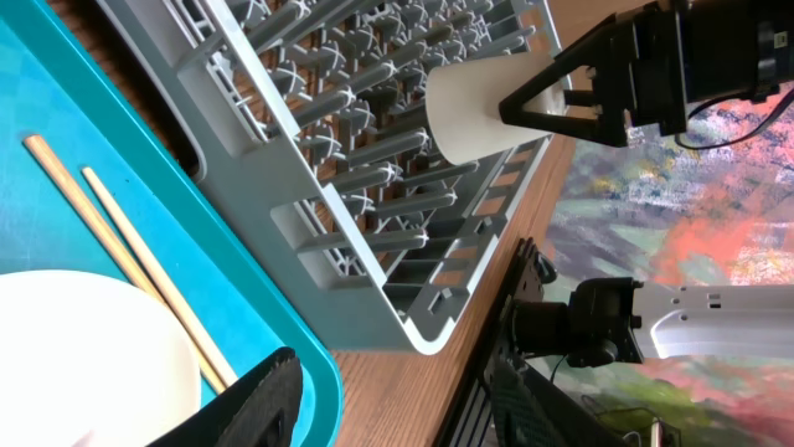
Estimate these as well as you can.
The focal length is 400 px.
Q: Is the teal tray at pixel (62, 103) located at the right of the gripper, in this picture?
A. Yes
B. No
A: B
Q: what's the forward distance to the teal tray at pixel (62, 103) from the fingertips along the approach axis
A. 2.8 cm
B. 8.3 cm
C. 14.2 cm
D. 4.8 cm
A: C
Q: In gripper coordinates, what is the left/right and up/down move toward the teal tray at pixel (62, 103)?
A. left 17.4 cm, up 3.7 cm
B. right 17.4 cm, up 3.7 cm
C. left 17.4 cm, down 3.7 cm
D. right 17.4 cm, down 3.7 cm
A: A
